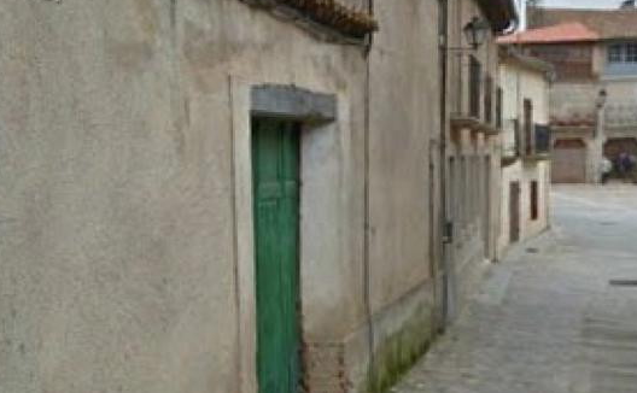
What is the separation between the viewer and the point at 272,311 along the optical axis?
20.2ft

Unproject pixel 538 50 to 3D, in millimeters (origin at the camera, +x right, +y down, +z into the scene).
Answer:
(13334, -8874, 54973)

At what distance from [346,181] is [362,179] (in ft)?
1.85

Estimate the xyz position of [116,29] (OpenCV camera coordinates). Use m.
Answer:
(-0.79, -0.66, 3.61)

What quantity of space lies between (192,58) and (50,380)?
5.72 ft

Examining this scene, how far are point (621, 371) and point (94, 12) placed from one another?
25.0 feet

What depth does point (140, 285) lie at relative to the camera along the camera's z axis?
151 inches

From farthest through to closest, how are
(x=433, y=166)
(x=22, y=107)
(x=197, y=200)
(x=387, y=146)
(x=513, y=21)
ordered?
(x=513, y=21) > (x=433, y=166) > (x=387, y=146) > (x=197, y=200) > (x=22, y=107)

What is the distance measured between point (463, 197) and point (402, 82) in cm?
552

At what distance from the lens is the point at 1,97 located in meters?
2.92

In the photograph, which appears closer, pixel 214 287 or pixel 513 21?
pixel 214 287

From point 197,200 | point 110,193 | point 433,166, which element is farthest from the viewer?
point 433,166

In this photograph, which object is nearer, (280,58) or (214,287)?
(214,287)

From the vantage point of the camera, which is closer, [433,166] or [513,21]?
[433,166]

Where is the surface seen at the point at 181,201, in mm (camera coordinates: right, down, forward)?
(-631, 25, 4212)

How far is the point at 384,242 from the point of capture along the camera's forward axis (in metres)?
8.32

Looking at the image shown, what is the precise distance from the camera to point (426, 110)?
1033 cm

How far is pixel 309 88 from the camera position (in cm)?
621

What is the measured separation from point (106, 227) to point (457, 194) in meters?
10.3

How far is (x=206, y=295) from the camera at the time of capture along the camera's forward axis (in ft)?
14.8

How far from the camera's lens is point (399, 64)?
8.96 meters

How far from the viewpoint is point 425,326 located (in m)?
10.2

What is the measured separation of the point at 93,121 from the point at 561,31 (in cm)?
5559
